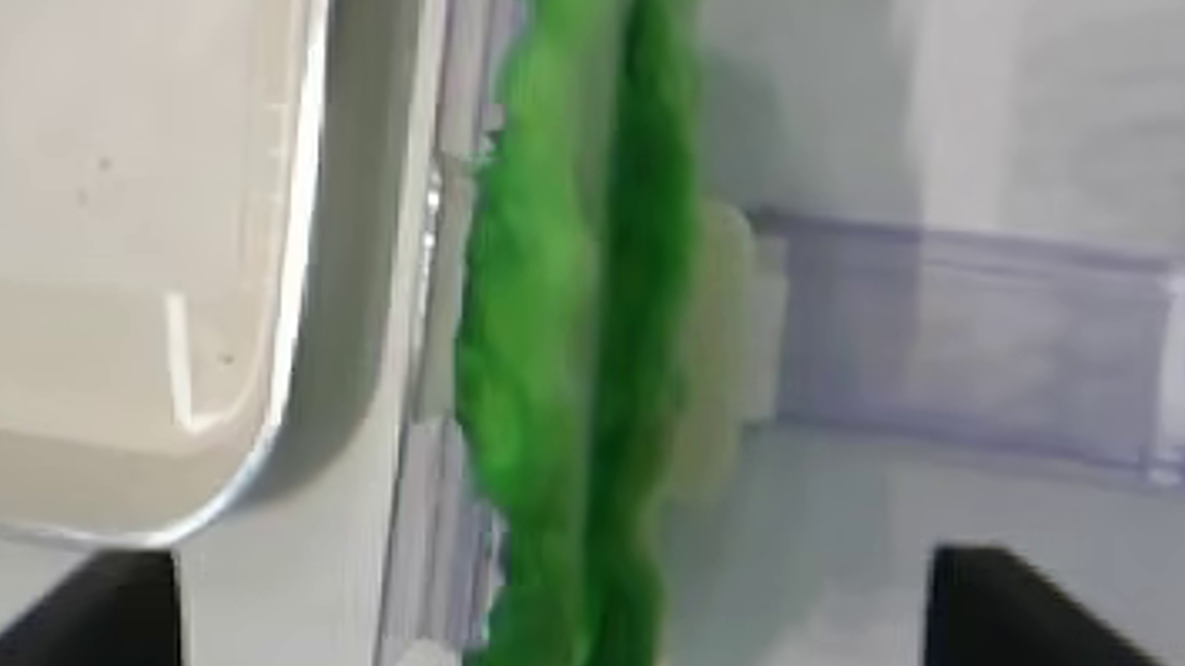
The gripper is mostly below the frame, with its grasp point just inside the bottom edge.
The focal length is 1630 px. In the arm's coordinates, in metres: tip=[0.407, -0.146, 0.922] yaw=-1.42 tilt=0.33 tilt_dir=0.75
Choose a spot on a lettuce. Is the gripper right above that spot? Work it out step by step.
Lettuce: at (580, 289)
Going straight down, the gripper lands at: (603, 567)
Offset right in the image ≈ -0.001 m
Offset up in the image ≈ 0.025 m
Image right, in the arm's axes = (cos(yaw), sin(yaw)) = (cos(-1.42), sin(-1.42)) = (0.150, -0.989)
Image up, in the arm's axes = (-sin(yaw), cos(yaw)) = (0.989, 0.150)
Move = offset right · image right + offset up · image up = -0.001 · (0.150, -0.989) + 0.025 · (0.989, 0.150) = (0.025, 0.005) m
Target = tip + move = (0.407, -0.146) + (0.025, 0.005) = (0.432, -0.141) m
Distance to move = √(0.025² + 0.005²) = 0.025 m
Lined up (within 0.02 m)? 0.025 ≥ 0.02, so no
